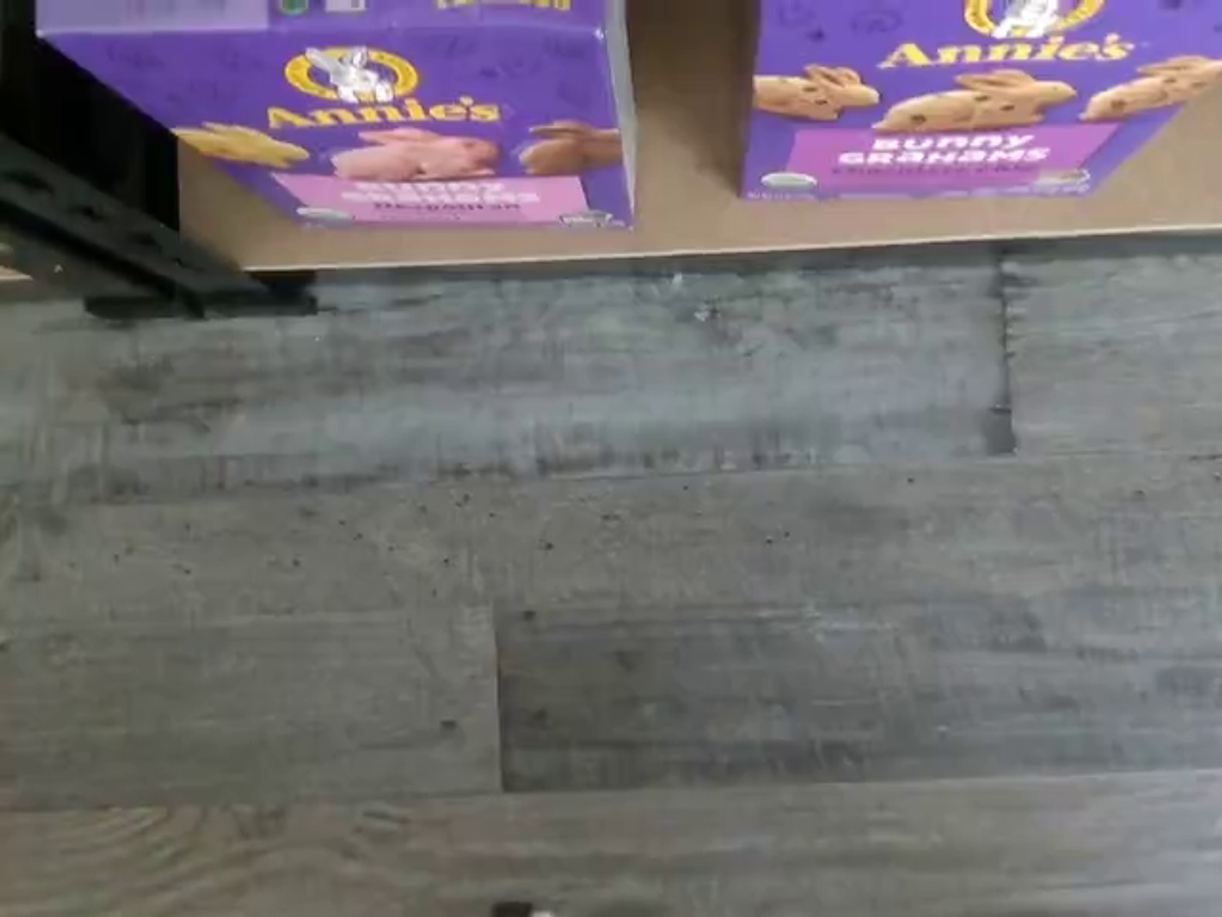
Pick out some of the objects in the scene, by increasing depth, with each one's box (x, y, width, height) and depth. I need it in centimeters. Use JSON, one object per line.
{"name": "purple cracker box", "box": [38, 0, 596, 227], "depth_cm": 32.7}
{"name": "purple cracker box", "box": [745, 0, 477, 201], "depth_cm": 35.4}
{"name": "black metal rack", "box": [0, 0, 311, 319], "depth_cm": 35.9}
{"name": "brown cardboard sheet", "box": [181, 0, 1041, 269], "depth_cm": 47.2}

